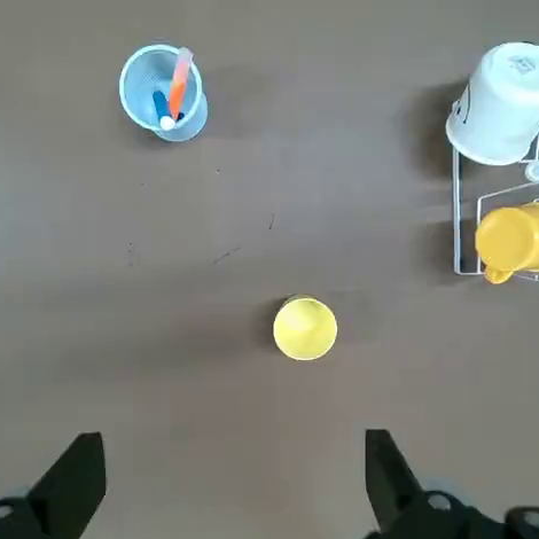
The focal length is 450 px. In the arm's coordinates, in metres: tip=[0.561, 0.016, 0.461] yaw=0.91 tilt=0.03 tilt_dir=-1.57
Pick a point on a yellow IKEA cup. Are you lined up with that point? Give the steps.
Yellow IKEA cup: at (304, 328)
Spot straight below the gripper: (265, 272)
Gap right in the image ~ 0.048 m
Gap up in the image ~ -0.060 m
Image right, in the arm's axes = (cos(yaw), sin(yaw)) = (cos(0.91), sin(0.91)) = (0.614, 0.790)
Image up, in the arm's axes = (-sin(yaw), cos(yaw)) = (-0.790, 0.614)
Move = gap right * image right + gap up * image up = 0.048 * (0.614, 0.790) + (-0.060) * (-0.790, 0.614) = (0.077, 0.001) m
Target = tip + move = (0.561, 0.016) + (0.077, 0.001) = (0.638, 0.017) m
Length of the move = sqrt(0.077**2 + 0.001**2) = 0.077 m
Lined up (within 0.02 m)? 0.077 >= 0.02, so no
